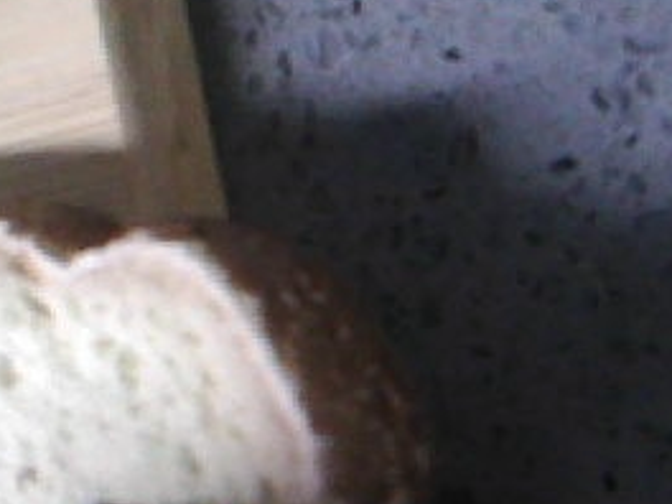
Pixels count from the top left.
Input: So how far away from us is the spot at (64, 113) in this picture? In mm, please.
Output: 137
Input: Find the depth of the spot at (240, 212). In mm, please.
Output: 147
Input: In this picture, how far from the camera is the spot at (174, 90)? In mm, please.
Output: 139
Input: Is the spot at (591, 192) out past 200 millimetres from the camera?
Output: Nope.
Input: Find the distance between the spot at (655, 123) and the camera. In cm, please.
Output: 12.5
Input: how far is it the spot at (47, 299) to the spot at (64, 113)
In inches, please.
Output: 1.1
